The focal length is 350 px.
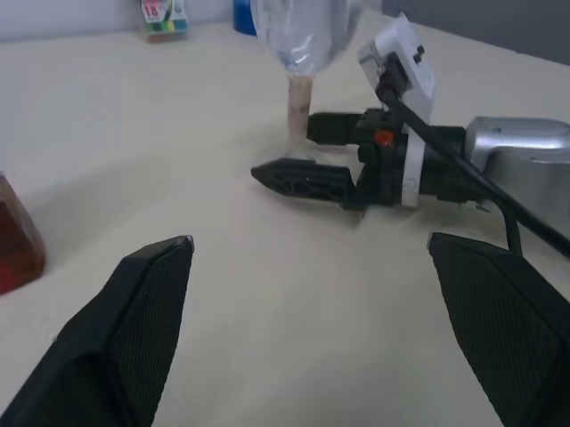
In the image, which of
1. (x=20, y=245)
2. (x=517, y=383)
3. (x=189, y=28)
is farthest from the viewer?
(x=189, y=28)

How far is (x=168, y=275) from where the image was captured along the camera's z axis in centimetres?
8.2

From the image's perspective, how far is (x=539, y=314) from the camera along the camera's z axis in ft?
0.201

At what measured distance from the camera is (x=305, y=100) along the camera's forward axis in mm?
237

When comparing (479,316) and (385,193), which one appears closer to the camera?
(479,316)

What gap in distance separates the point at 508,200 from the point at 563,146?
50 millimetres

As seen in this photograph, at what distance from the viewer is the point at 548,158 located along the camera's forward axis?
191 millimetres

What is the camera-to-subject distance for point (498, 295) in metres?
0.072

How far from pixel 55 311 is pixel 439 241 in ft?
0.623

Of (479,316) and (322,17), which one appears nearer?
(479,316)

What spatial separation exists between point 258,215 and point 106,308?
0.185m

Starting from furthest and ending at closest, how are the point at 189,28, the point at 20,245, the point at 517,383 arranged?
the point at 189,28
the point at 20,245
the point at 517,383

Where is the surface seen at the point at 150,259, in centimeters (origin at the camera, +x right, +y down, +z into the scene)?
(-3.0, 0.9, 7.7)

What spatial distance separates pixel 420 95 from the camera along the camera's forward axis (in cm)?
20.5

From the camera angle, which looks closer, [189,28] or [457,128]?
[457,128]

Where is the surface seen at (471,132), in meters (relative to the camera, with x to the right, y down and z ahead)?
(0.115, -0.052, 0.213)

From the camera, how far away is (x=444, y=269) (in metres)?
0.094

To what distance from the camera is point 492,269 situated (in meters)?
0.073

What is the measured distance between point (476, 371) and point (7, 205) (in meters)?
0.208

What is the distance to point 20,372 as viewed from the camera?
0.519ft

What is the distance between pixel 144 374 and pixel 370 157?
19.7 cm

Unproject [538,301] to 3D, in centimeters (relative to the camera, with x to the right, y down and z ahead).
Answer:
(4.7, 1.6, 6.4)

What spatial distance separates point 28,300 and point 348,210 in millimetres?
194
